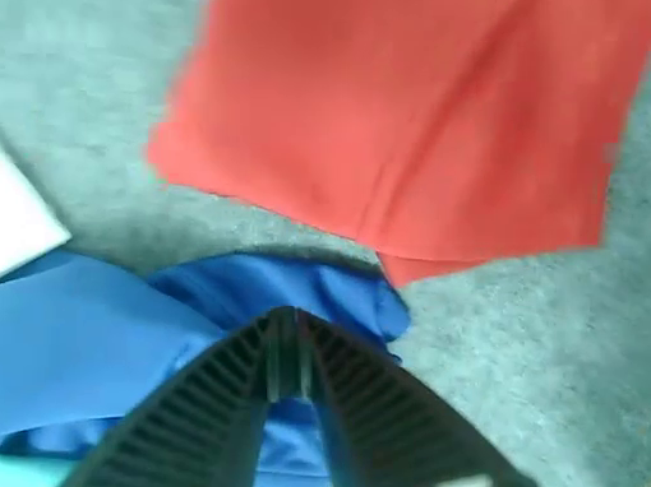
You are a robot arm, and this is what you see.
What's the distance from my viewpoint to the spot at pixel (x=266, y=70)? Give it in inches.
About 8.7 inches
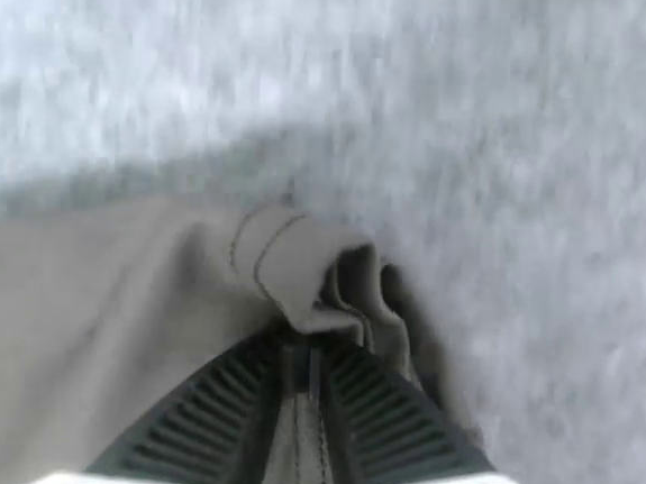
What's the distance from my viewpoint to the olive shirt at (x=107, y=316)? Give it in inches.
About 4.8 inches
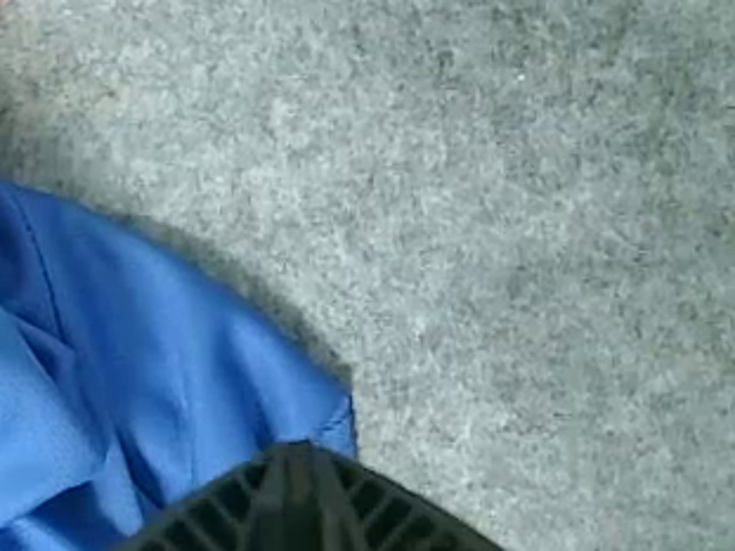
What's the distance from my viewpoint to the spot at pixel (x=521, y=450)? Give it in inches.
About 9.8 inches
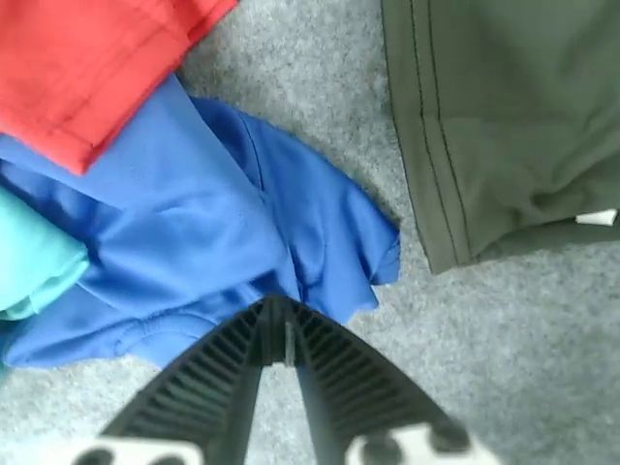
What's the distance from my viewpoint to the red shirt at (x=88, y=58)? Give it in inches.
About 5.3 inches
